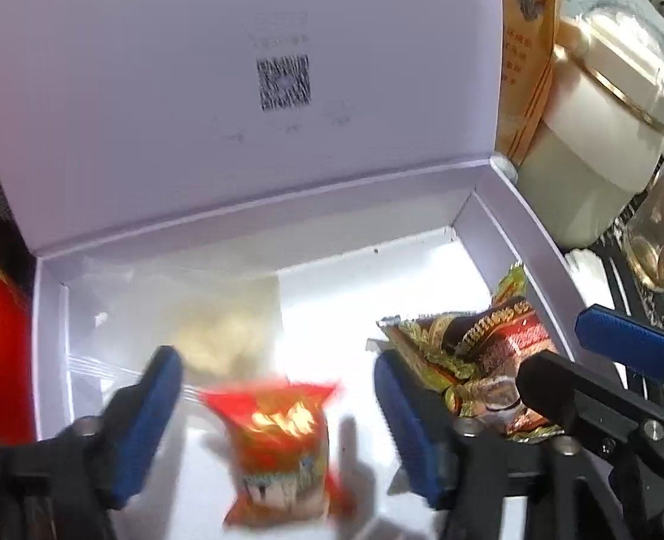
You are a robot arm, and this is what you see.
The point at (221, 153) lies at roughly 4.7 inches from the camera.
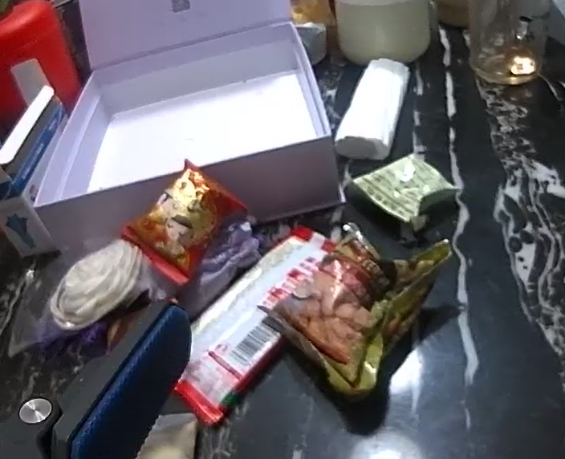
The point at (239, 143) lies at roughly 16.7 inches from the camera.
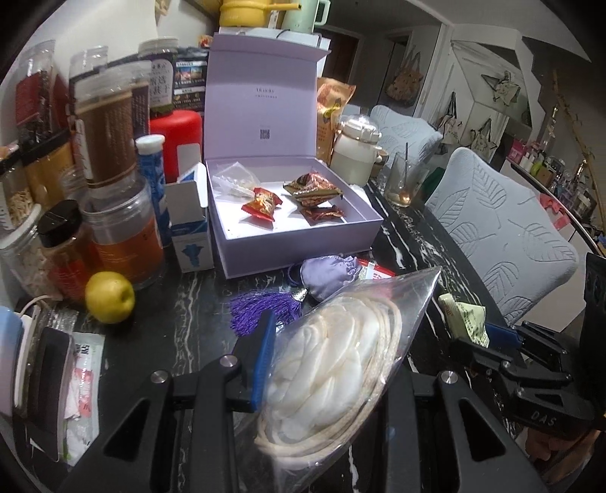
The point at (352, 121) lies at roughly 16.4 inches from the camera.
